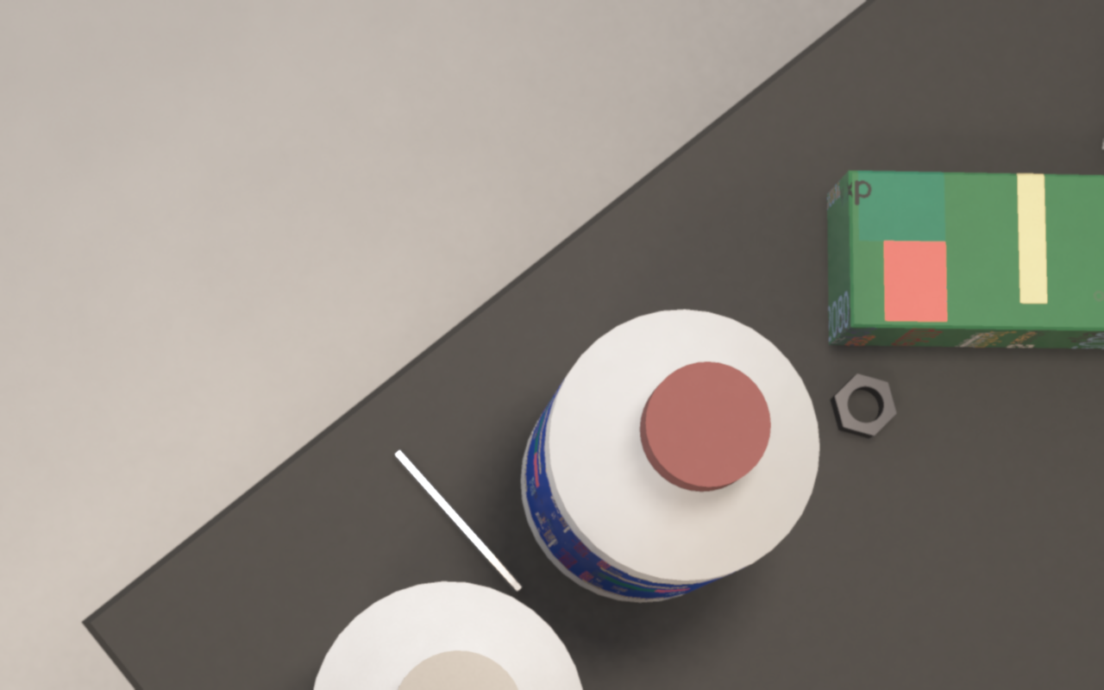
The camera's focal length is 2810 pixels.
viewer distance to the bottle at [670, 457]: 66cm
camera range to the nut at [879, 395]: 81cm
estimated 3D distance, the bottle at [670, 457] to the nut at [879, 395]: 16cm
